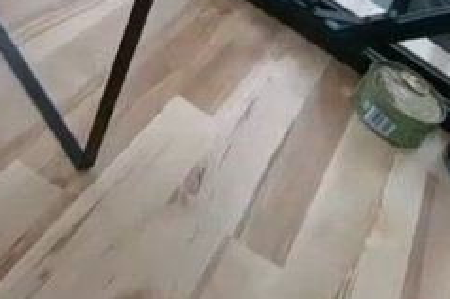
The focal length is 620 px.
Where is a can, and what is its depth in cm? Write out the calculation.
Position in the image: (398, 105)
Opposite edges: (367, 74), (426, 133)
Apparent span = sqrt((426 - 367)^2 + (133 - 74)^2) = 83 px
True span: about 7.8 cm
Distance = focal length * true span / apparent span = 620 * 7.8 / 83 = 58.3 cm
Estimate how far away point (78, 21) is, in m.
0.479
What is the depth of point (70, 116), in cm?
41.2
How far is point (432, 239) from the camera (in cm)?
51.1
